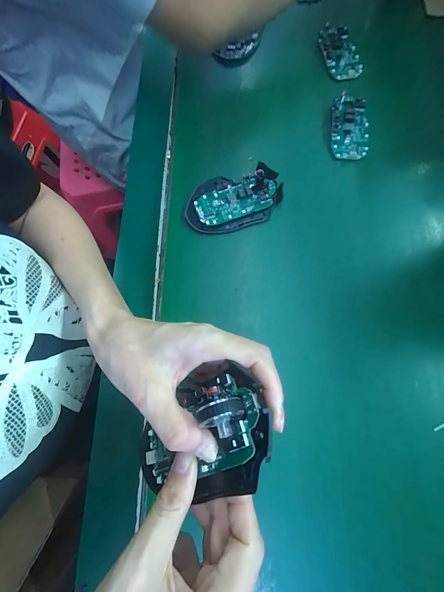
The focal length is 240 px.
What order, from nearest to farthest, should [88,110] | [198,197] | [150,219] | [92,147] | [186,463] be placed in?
[186,463] → [198,197] → [150,219] → [88,110] → [92,147]

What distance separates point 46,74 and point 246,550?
64.0cm

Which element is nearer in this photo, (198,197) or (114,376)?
(114,376)

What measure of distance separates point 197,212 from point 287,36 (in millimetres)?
308

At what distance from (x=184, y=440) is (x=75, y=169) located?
0.798 m

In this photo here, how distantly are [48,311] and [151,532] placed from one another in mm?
164

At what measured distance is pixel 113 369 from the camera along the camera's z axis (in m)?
0.147

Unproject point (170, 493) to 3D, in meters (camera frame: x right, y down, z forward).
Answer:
(-0.029, 0.110, 0.134)

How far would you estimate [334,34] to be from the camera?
0.333 metres

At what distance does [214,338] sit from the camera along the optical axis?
14.6 centimetres

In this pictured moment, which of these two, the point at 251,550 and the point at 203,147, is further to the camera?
the point at 203,147

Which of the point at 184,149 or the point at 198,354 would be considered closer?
the point at 198,354

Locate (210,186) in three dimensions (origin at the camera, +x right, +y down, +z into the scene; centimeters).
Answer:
(-1.4, -13.4, 29.3)

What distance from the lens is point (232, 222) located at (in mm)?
280

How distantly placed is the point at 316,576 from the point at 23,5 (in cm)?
81.4

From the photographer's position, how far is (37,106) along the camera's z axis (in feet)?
1.429

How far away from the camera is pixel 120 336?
158 millimetres

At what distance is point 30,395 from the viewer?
17.3cm

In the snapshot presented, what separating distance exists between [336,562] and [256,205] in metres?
0.459

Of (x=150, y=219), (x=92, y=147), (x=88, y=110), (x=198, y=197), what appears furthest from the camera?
(x=92, y=147)

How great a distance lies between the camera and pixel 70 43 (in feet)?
1.213

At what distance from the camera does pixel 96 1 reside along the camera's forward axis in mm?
291

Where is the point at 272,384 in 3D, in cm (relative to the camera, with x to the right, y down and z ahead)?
(2.9, 5.1, 13.8)
